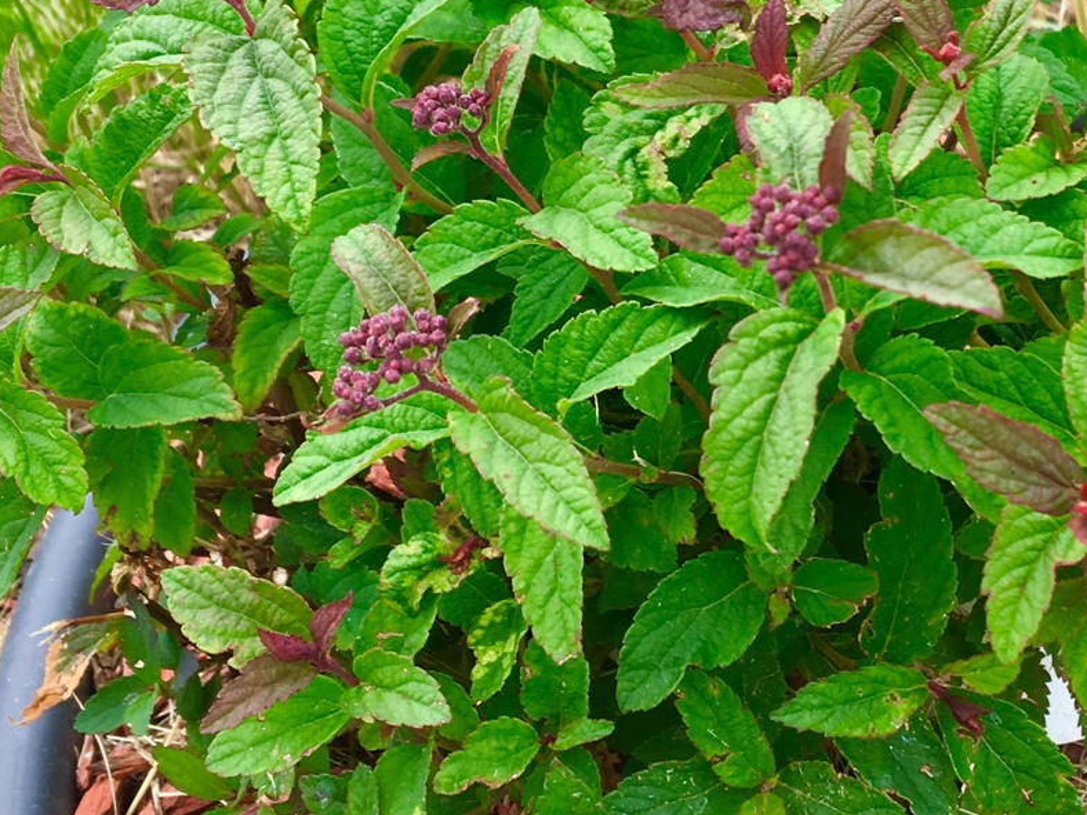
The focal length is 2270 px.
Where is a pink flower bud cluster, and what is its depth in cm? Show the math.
Pixel: (388, 356)
Endpoints: (334, 397), (436, 315)
Apparent size = √((436 - 334)² + (397 - 315)²) = 131 px
True size ≈ 3.2 cm
Distance from the camera = focal length · true size / apparent size = 2270 · 3.2 / 131 = 55.5 cm
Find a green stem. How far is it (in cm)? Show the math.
Pixel: (386, 153)
Endpoints: (327, 94), (443, 214)
Apparent size = √((443 - 327)² + (214 - 94)²) = 167 px
True size ≈ 4.7 cm
Distance from the camera = focal length · true size / apparent size = 2270 · 4.7 / 167 = 63.9 cm
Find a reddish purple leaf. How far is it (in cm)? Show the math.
Pixel: (1011, 457)
Endpoints: (930, 406), (1075, 498)
Apparent size = √((1075 - 930)² + (498 - 406)²) = 172 px
True size ≈ 4.1 cm
Distance from the camera = focal length · true size / apparent size = 2270 · 4.1 / 172 = 54.1 cm
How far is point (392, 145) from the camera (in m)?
0.682
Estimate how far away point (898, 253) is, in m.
0.539
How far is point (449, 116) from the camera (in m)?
0.593
